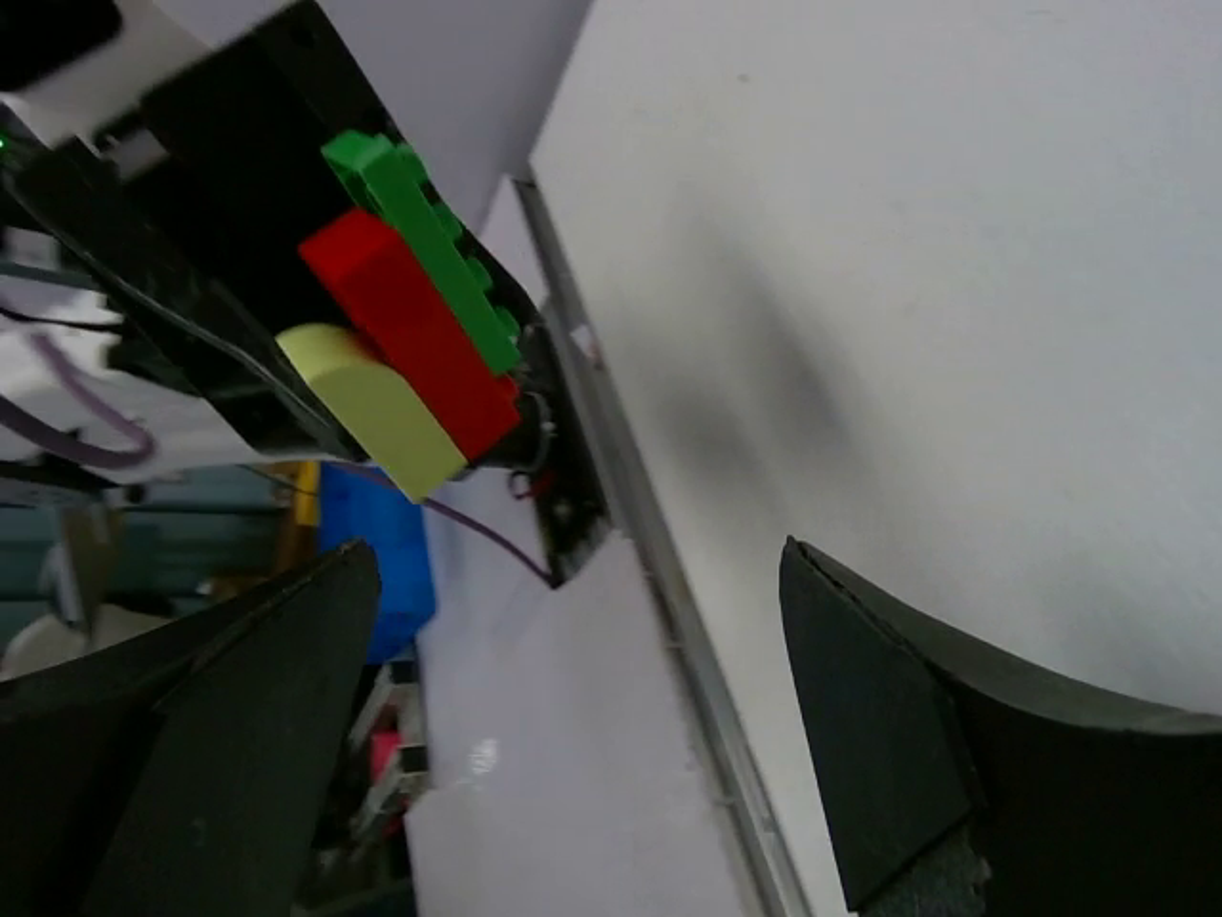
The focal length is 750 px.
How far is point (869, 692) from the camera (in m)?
0.10
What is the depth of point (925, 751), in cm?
8.2
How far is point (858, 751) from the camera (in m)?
0.10
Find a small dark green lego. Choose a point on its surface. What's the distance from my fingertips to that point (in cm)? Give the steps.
Where the fingertips would meet: at (579, 553), depth: about 14.9 cm
Small dark green lego: at (384, 176), depth: about 16.5 cm
Forward = object depth - fingertip depth = 16.5 - 14.9 = 1.6 cm
Right of the fingertips: about -4.4 cm
Down from the fingertips: about -8.1 cm
Straight-line distance = sqrt(forward^2 + right^2 + down^2) = sqrt(1.6^2 + (-4.4)^2 + (-8.1)^2) = 9.4 cm
